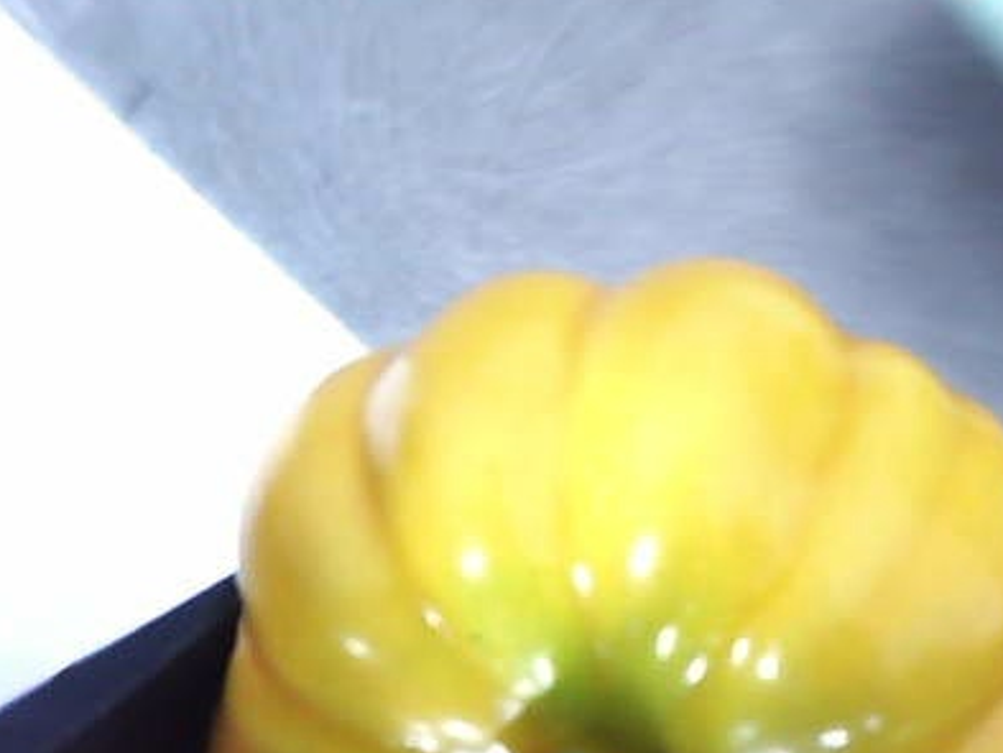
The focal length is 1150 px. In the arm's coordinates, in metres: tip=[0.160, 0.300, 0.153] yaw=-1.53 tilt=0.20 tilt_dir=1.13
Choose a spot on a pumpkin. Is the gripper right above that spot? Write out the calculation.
Pumpkin: at (652, 601)
Going straight down, the gripper lands at: (655, 604)
Offset right in the image ≈ 0.005 m
Offset up in the image ≈ 0.018 m
Image right, in the arm's axes = (cos(yaw), sin(yaw)) = (cos(-1.53), sin(-1.53)) = (0.041, -0.999)
Image up, in the arm's axes = (-sin(yaw), cos(yaw)) = (0.999, 0.041)
Move = offset right × image right + offset up × image up = 0.005 × (0.041, -0.999) + 0.018 × (0.999, 0.041) = (0.018, -0.004) m
New position = tip + move = (0.160, 0.300) + (0.018, -0.004) = (0.178, 0.296) m
Distance to move = √(0.018² + (-0.004)²) = 0.018 m
Lined up (within 0.02 m)? 0.018 < 0.02, so yes
